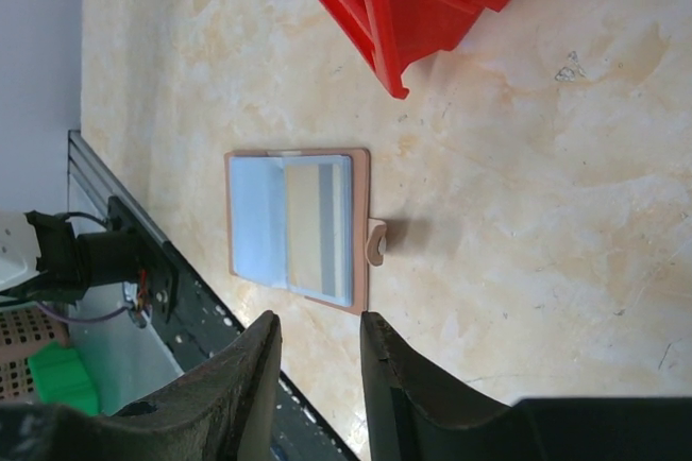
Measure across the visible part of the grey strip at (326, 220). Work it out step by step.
True size ~ 8.5 cm
Edges: (325, 163), (329, 295)
Apparent size = sqrt((329 - 325)**2 + (295 - 163)**2) = 132 px
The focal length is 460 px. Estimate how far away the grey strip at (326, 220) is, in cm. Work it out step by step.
Depth = focal length * true size / apparent size = 460 * 8.5 / 132 = 29.6 cm
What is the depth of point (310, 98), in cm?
30.5
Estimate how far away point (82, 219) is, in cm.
73.0
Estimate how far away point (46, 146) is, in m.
0.710
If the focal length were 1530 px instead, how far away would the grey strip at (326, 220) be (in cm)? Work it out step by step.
Depth = focal length * true size / apparent size = 1530 * 8.5 / 132 = 98.5 cm
